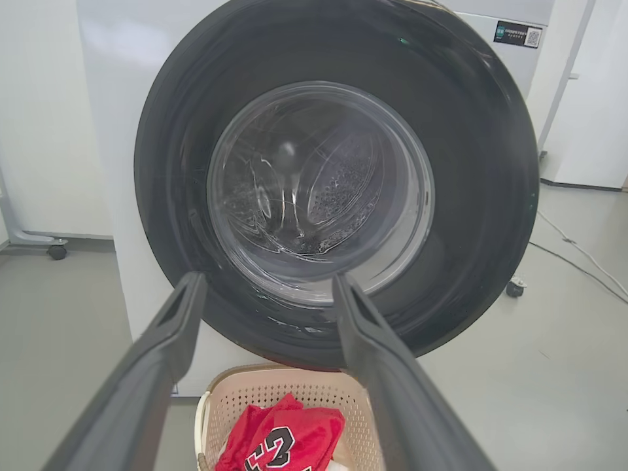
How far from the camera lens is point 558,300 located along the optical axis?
1346mm

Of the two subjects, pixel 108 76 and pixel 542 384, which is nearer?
pixel 108 76

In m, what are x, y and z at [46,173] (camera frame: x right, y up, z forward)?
(-0.888, 0.210, 0.955)

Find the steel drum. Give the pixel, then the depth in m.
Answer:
[339,190], 0.506 m

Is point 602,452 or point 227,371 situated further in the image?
point 602,452

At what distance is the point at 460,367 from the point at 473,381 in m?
0.045

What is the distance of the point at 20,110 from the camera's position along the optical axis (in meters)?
0.869

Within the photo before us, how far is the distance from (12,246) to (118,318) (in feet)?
1.973

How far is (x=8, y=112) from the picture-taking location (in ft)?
2.836

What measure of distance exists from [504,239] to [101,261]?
1109 millimetres

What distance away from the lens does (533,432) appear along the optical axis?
2.416 ft

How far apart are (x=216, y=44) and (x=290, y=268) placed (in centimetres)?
33.4

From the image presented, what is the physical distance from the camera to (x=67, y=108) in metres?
0.889

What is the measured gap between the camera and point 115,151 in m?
0.440

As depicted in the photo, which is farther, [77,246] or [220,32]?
[77,246]

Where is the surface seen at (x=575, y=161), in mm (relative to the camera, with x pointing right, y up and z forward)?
(2447, 689, 3245)

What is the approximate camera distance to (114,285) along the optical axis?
34.54 inches

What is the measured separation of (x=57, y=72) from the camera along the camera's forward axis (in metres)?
0.846
